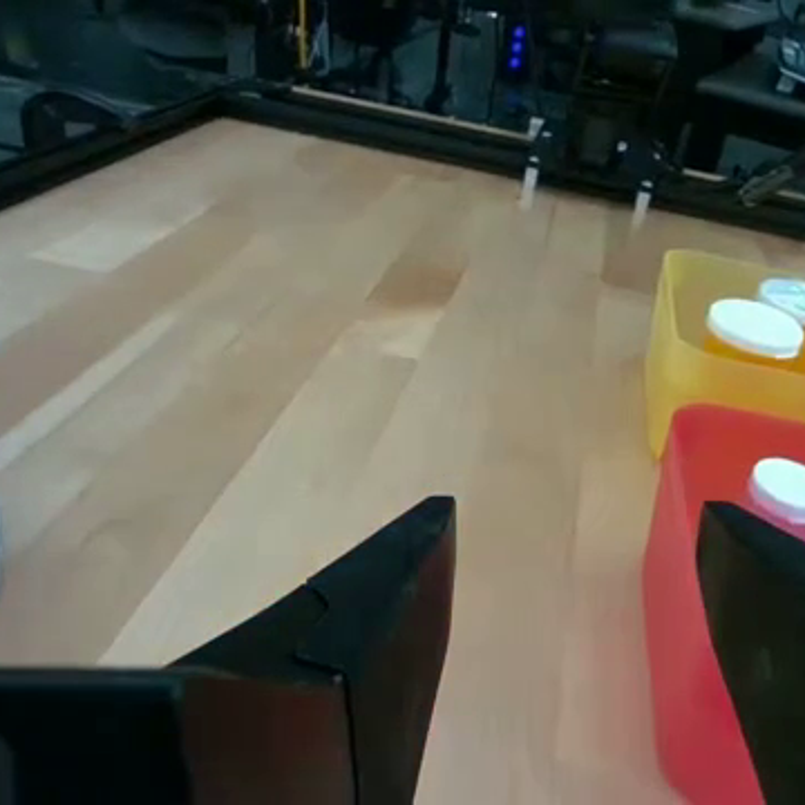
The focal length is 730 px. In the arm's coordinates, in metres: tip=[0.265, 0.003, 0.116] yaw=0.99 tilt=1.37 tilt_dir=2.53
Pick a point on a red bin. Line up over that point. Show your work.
Red bin: pixel (709, 459)
Where the gripper would land: below the image
Offset right in the image ≈ 0.080 m
Offset up in the image ≈ 0.144 m
Image right, in the arm's axes = (cos(yaw), sin(yaw)) = (cos(0.99), sin(0.99)) = (0.549, 0.836)
Image up, in the arm's axes = (-sin(yaw), cos(yaw)) = (-0.836, 0.549)
Move = offset right · image right + offset up · image up = 0.080 · (0.549, 0.836) + 0.144 · (-0.836, 0.549) = (-0.076, 0.146) m
Target = tip + move = (0.265, 0.003) + (-0.076, 0.146) = (0.189, 0.149) m
Length of the move = √((-0.076)² + 0.146²) = 0.165 m
Already lined up (within 0.02 m)? 0.165 ≥ 0.02, so no
